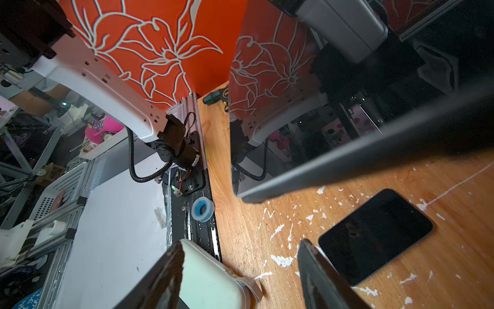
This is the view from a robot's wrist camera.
The distance separating the phone at x=386, y=225 from the fingertips is 28.4 cm.
